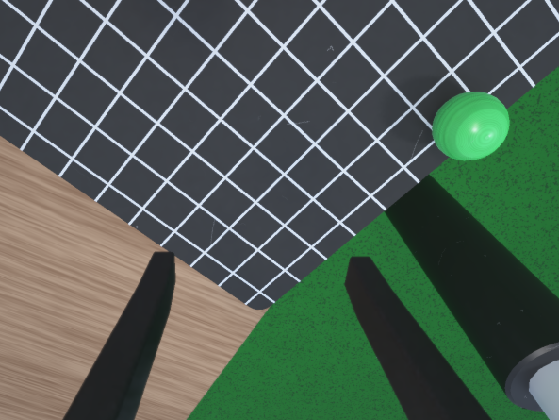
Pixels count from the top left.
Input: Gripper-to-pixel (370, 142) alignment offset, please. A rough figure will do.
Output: 3 inches right; 0 inches up
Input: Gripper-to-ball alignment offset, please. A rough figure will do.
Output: 5 inches right; 1 inch up
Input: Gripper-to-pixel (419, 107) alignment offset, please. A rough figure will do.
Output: 4 inches right; 1 inch up
